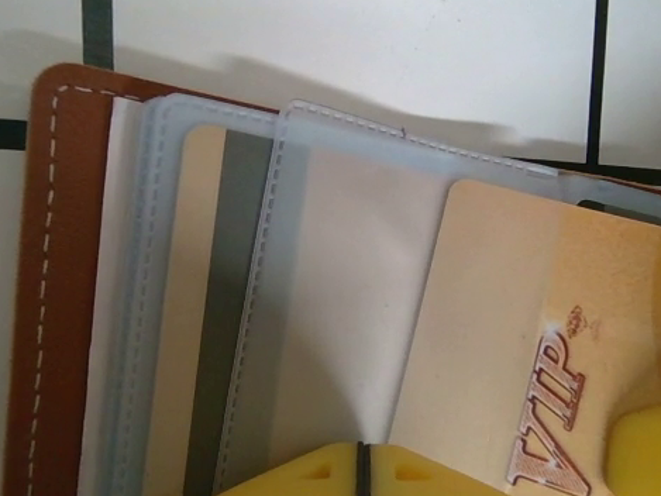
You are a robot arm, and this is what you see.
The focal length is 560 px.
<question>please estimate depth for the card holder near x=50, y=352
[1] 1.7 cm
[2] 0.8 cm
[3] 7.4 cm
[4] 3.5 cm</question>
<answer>[3] 7.4 cm</answer>
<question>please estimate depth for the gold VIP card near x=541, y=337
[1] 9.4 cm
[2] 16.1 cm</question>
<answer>[1] 9.4 cm</answer>
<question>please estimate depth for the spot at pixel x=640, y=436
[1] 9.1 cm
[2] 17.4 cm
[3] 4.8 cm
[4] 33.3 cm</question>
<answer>[1] 9.1 cm</answer>
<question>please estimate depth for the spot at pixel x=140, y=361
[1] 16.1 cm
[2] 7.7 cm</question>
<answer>[2] 7.7 cm</answer>
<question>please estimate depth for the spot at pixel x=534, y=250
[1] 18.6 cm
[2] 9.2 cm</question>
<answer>[2] 9.2 cm</answer>
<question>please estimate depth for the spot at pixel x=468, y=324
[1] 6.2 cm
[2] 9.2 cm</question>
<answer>[2] 9.2 cm</answer>
